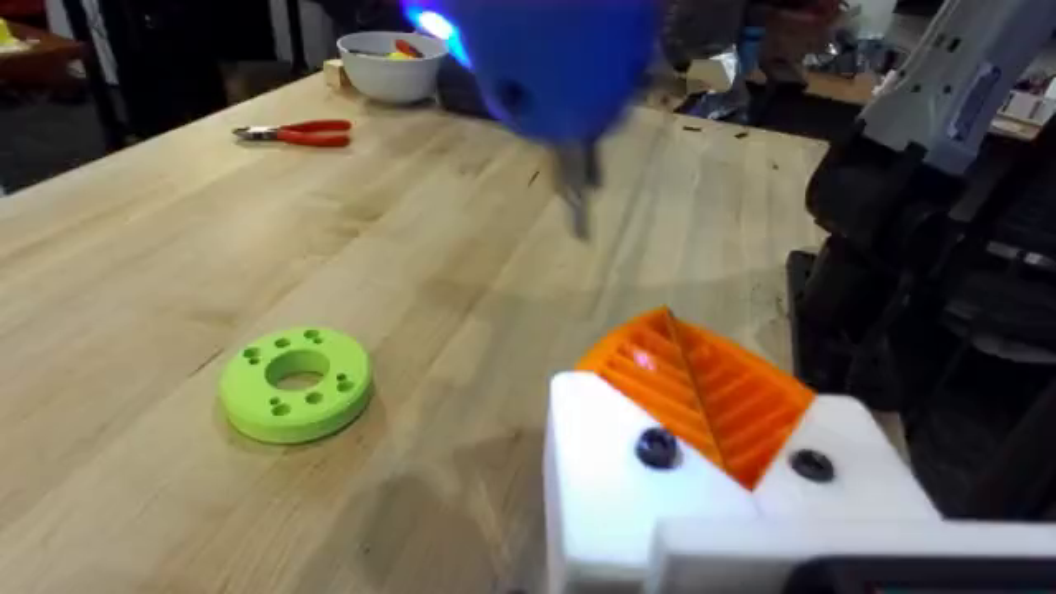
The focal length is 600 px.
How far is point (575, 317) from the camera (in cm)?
47.5
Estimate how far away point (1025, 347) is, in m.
1.436
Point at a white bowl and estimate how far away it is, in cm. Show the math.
Location: (393, 65)
Endpoints: (342, 67), (439, 67)
Span in the image = 439 - 342 = 97 px
Actual span ≈ 13.0 cm
Depth = focal length × actual span / span in the image = 600 × 13.0 / 97 = 80.4 cm
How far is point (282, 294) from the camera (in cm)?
46.7
